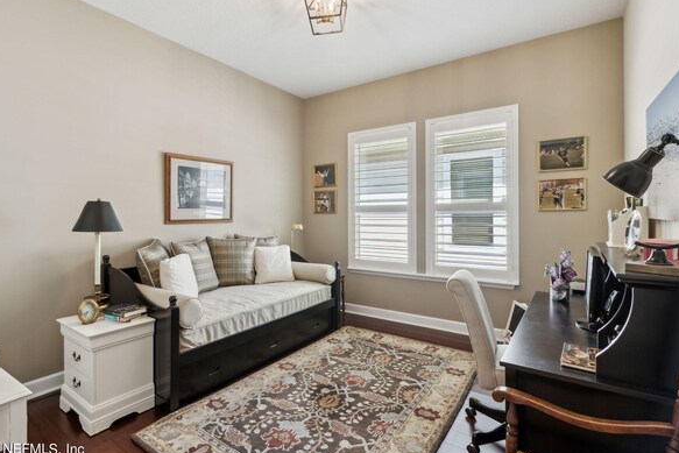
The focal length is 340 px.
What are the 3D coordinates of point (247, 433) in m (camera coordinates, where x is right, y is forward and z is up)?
(-0.54, 1.96, -1.20)

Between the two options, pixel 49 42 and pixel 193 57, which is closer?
pixel 49 42

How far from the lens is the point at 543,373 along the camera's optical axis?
1297mm

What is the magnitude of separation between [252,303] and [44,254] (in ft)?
5.01

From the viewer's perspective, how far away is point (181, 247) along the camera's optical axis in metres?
3.06

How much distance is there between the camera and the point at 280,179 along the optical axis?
14.6 feet

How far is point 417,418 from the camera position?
2.14 m

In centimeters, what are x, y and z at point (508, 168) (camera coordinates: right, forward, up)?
(165, 338, 57)

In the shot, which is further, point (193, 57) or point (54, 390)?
point (193, 57)

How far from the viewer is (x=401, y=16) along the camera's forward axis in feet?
9.24

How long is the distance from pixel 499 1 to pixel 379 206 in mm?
2269

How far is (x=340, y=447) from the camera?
6.14 feet

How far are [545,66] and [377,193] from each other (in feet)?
6.75

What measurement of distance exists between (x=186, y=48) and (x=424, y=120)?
258cm

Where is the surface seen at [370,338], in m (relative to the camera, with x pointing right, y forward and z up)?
(0.32, 3.48, -1.14)

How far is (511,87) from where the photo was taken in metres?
3.36

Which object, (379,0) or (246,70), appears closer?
(379,0)

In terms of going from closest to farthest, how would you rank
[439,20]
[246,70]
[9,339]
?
[9,339], [439,20], [246,70]

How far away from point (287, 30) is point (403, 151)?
1.80 m

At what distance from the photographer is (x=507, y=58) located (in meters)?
3.37

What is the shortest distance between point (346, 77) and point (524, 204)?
2.41 metres

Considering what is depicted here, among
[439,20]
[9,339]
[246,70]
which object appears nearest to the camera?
[9,339]

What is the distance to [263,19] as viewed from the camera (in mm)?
2809
